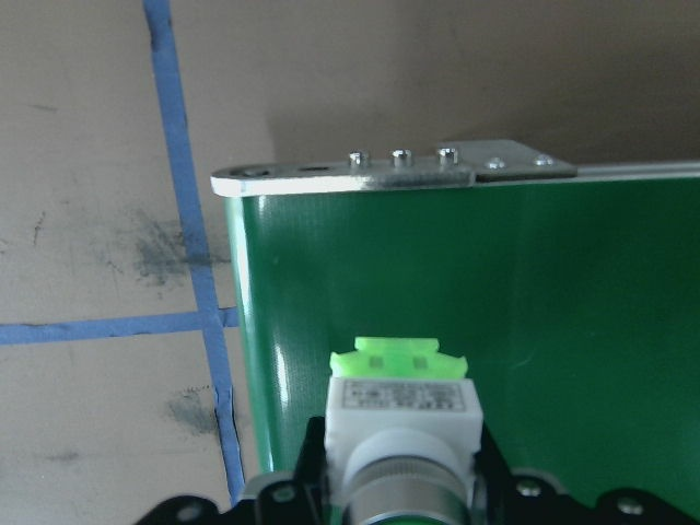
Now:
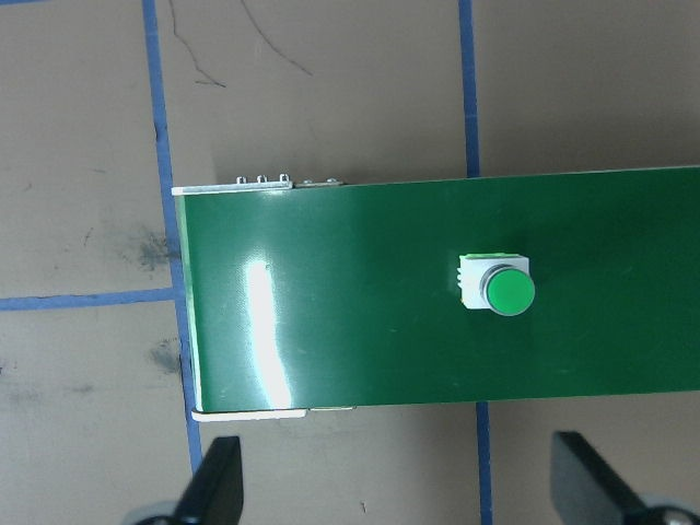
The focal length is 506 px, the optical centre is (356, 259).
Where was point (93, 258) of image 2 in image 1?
[53, 265]
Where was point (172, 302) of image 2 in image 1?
[198, 334]
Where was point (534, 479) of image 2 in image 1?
out of view
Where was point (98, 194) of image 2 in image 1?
[48, 152]
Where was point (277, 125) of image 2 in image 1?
[389, 22]
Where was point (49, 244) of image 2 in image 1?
out of view
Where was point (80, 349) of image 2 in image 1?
[51, 403]
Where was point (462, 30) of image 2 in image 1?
out of view
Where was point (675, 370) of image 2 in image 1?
out of view
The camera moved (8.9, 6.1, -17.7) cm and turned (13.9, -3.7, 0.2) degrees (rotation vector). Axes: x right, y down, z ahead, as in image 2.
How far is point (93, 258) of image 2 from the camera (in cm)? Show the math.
In image 1: (53, 265)
Lens distortion: small
With the camera's turn undone = (53, 265) rotated by (-13.9, 3.7, -0.2) degrees = (87, 389)
Disparity in y = 389 - 258 = 131 px
Pixels from centre = 389 - 259 = 130 px
Depth = (focal length * move down - pixels from centre * move ahead) / disparity = (506 * 6.1 - 130 * (-17.7)) / 131 = (3086.6 - (-2301)) / 131 = 5387.6 / 131 = 41.1 cm
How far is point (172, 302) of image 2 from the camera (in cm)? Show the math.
In image 1: (198, 334)
Lens distortion: small
With the camera's turn undone = (198, 334) rotated by (-13.9, 3.7, -0.2) degrees = (224, 465)
Disparity in y = 465 - 302 = 163 px
Pixels from centre = 465 - 259 = 206 px
Depth = (focal length * move down - pixels from centre * move ahead) / disparity = (506 * 6.1 - 206 * (-17.7)) / 163 = (3086.6 - (-3646.2)) / 163 = 6732.8 / 163 = 41.3 cm
